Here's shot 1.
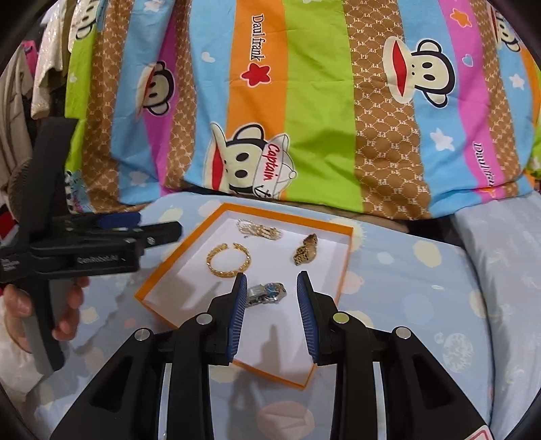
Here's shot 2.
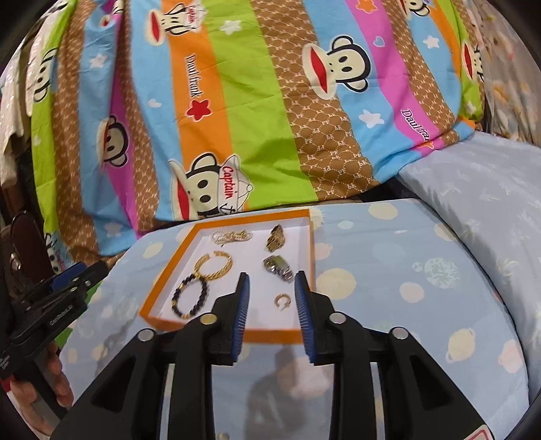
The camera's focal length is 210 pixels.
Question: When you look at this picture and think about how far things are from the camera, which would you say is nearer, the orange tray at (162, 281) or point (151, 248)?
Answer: the orange tray at (162, 281)

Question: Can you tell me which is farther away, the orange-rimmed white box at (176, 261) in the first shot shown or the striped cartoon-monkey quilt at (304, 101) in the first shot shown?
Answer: the striped cartoon-monkey quilt

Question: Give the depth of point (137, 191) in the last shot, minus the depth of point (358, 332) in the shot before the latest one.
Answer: 48.9 cm

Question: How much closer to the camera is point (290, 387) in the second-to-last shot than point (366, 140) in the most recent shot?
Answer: 26.9 cm

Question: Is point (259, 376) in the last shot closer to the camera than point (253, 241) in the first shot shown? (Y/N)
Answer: Y

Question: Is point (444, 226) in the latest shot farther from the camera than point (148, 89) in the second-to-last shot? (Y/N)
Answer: N

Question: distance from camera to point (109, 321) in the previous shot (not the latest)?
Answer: around 20.3 cm

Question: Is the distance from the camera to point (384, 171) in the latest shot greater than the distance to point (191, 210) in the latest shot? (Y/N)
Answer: N

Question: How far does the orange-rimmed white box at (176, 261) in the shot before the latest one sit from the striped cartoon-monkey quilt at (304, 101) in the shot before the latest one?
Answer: around 38.8 cm

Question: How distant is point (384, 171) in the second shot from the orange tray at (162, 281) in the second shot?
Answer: around 44.9 cm

